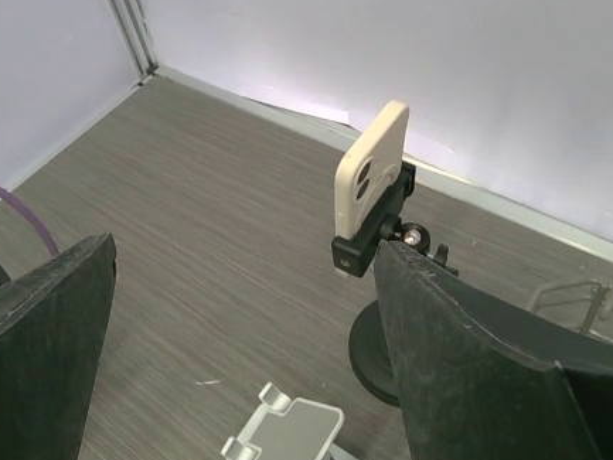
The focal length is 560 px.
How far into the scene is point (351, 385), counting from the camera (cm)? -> Approx. 52.9 centimetres
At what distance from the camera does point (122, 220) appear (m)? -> Approx. 0.685 metres
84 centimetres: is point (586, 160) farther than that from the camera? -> Nope
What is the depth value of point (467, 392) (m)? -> Approx. 0.091 metres
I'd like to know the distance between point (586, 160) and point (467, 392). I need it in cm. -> Approx. 55.8 centimetres
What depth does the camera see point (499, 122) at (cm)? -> Approx. 60.8 centimetres
